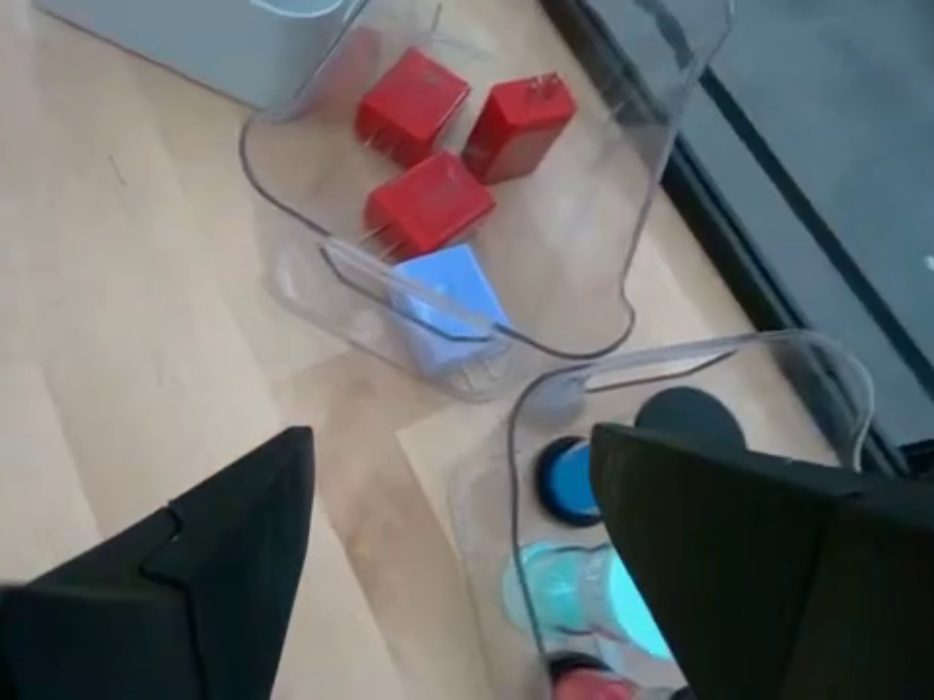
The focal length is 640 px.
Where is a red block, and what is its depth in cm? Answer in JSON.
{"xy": [409, 105], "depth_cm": 35.5}
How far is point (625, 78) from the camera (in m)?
0.43
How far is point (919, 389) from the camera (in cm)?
151.8
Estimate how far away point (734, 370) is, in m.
0.38
